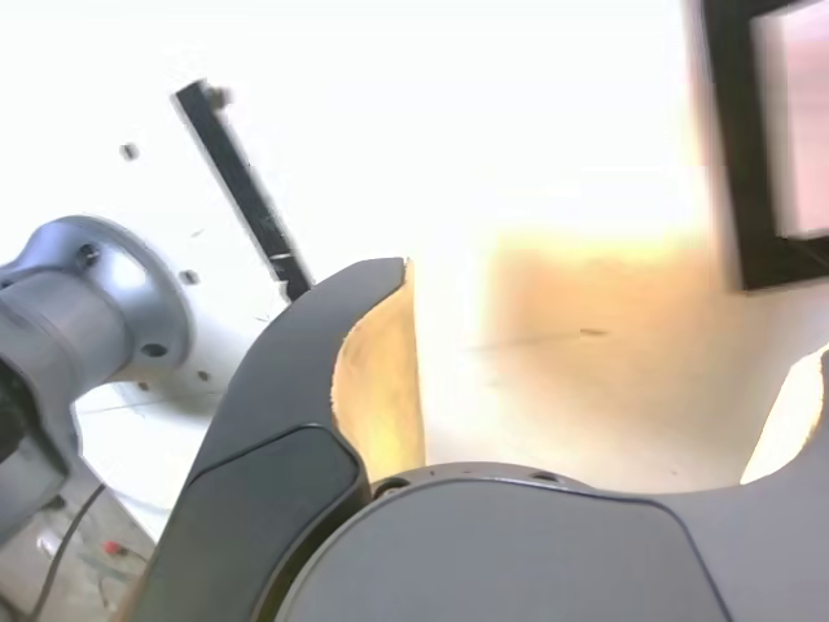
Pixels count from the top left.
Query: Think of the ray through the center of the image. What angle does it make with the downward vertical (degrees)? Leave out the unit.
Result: 36
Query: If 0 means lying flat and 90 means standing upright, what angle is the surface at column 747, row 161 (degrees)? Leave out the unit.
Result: 0
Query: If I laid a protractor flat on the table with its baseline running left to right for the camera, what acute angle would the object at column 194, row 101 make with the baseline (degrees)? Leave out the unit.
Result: 66
